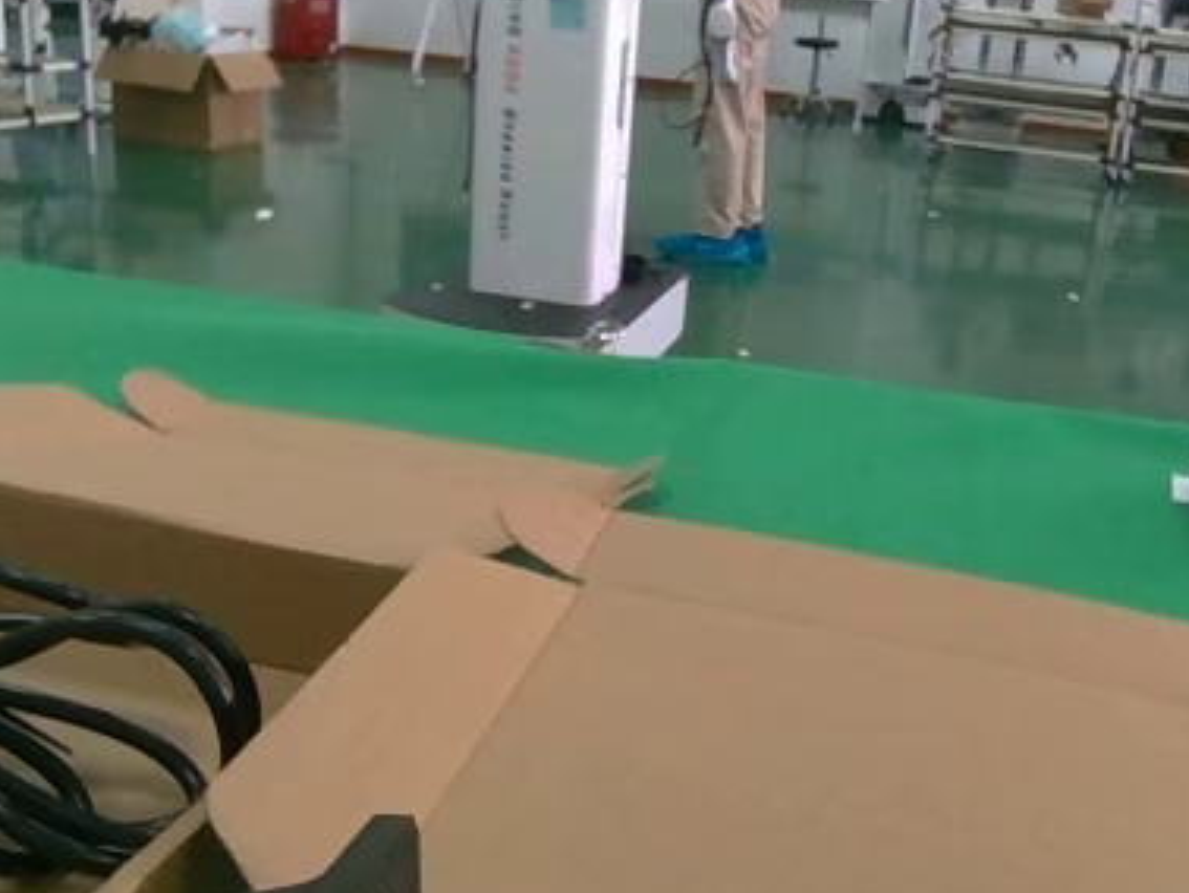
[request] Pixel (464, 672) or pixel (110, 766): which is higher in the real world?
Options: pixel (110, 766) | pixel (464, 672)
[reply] pixel (464, 672)
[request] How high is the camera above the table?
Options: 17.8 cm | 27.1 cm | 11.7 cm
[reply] 27.1 cm
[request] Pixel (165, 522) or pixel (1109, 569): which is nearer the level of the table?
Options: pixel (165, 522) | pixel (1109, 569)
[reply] pixel (1109, 569)
